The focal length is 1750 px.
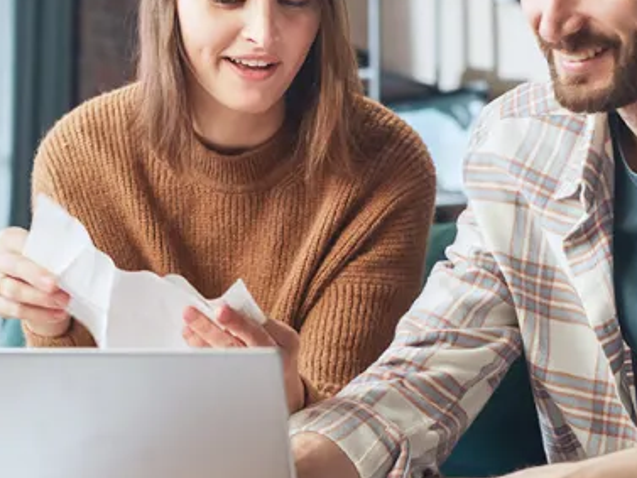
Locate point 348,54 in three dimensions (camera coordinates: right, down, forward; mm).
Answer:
(37, -228, 2179)

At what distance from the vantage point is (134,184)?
7.29 ft

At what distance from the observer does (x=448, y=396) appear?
1793 mm

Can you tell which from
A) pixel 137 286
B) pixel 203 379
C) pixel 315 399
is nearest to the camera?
pixel 203 379

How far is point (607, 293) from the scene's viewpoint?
5.87ft

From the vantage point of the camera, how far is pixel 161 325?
1.65 metres

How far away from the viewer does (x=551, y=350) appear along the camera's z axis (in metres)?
1.87

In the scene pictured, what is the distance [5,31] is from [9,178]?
401mm

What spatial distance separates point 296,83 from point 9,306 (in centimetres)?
50

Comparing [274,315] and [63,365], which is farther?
[274,315]

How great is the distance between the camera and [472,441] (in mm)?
2523

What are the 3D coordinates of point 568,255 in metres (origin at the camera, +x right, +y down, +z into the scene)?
(0.26, 0.02, 1.82)

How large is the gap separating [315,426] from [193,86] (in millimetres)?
710

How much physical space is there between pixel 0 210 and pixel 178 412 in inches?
142

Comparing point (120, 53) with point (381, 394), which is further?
point (120, 53)

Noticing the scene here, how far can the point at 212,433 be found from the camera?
44.9 inches

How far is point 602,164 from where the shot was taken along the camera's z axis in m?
1.82

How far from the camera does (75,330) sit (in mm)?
2093

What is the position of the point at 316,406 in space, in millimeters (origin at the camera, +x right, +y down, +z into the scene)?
(-2, 165, 1724)

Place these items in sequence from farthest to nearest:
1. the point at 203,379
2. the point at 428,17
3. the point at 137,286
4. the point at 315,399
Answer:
1. the point at 428,17
2. the point at 315,399
3. the point at 137,286
4. the point at 203,379

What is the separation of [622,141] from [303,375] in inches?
18.7

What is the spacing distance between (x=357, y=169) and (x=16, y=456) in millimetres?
1044

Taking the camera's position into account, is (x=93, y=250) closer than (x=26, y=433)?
No
